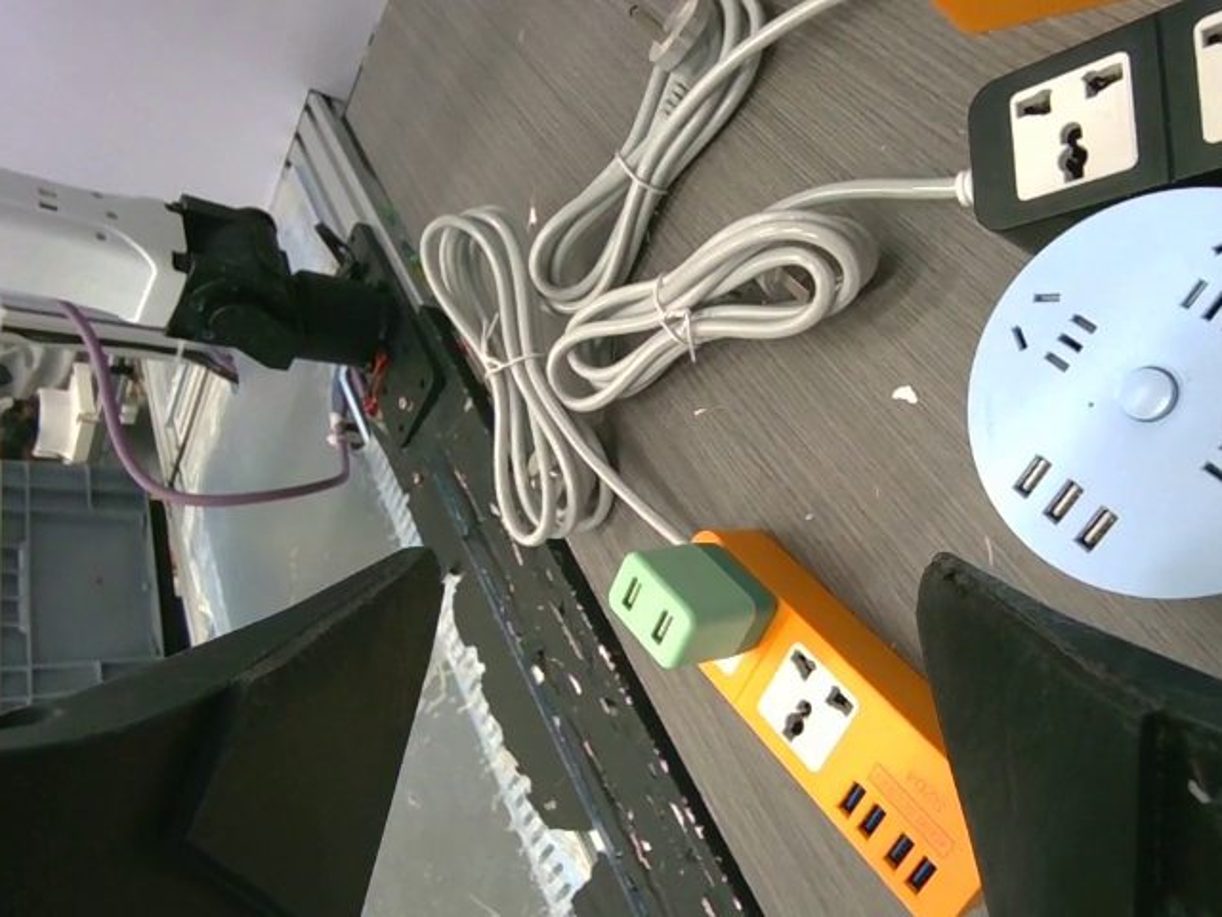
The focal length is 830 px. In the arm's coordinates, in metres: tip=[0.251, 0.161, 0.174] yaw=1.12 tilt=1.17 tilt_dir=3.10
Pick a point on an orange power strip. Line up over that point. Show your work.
Orange power strip: at (831, 698)
Spot straight below the gripper: (1025, 574)
Offset right in the picture ≈ -0.060 m
Offset up in the picture ≈ -0.042 m
Picture right, in the arm's axes = (cos(yaw), sin(yaw)) = (cos(1.12), sin(1.12)) = (0.436, 0.900)
Picture up, in the arm's axes = (-sin(yaw), cos(yaw)) = (-0.900, 0.436)
Move = offset right · picture right + offset up · picture up = -0.060 · (0.436, 0.900) + (-0.042) · (-0.900, 0.436) = (0.012, -0.072) m
New position = tip + move = (0.251, 0.161) + (0.012, -0.072) = (0.263, 0.089) m
Distance to move = √(0.012² + (-0.072)²) = 0.073 m
Lined up to begin with (within 0.02 m)? 0.073 ≥ 0.02, so no
